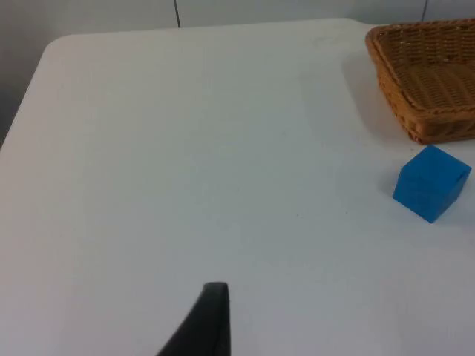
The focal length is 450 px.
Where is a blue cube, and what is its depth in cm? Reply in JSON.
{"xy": [431, 181], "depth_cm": 44.5}
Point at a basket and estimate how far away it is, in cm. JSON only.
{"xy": [424, 59], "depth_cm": 64.4}
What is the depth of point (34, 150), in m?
0.570
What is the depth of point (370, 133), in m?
0.566
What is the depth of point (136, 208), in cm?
50.1
